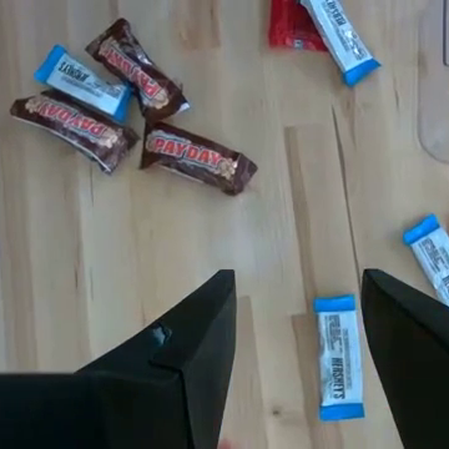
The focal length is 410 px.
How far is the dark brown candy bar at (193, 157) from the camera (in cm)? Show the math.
Real size ~ 9.0 cm
Opposite edges: (145, 143), (252, 175)
Apparent size = sqrt((252 - 145)**2 + (175 - 143)**2) = 112 px
Distance from the camera = focal length * real size / apparent size = 410 * 9.0 / 112 = 32.9 cm
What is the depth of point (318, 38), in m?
0.35
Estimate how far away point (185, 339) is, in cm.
6.7
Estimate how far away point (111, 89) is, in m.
0.33
